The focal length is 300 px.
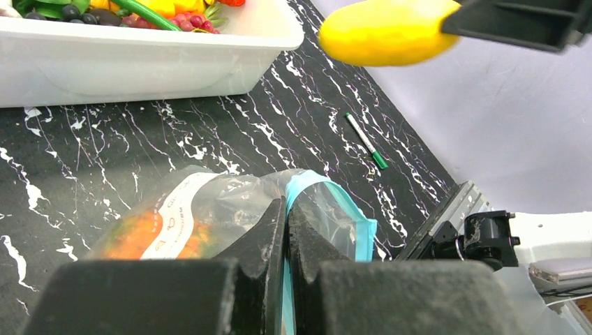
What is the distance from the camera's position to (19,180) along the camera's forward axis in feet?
1.041

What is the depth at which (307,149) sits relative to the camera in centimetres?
54.3

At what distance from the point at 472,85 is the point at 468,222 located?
34.0 centimetres

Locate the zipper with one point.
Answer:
(365,239)

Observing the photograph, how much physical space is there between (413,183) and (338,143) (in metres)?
0.200

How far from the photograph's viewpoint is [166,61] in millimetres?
355

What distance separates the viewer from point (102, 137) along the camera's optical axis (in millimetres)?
380

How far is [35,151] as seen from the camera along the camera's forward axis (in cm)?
33.7

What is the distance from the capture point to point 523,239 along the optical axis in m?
0.440

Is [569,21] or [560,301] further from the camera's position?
[560,301]

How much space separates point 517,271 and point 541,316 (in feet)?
0.314

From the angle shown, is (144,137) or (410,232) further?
(410,232)

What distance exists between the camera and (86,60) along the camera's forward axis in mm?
307

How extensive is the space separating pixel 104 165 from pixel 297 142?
0.300 metres

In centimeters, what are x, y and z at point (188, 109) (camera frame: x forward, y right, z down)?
(46.2, -15.6, -9.4)

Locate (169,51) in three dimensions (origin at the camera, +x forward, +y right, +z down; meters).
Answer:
(0.339, -0.136, -0.135)

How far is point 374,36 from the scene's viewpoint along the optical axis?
0.775 feet

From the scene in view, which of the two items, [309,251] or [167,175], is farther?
[167,175]

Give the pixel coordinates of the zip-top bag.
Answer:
(202,209)
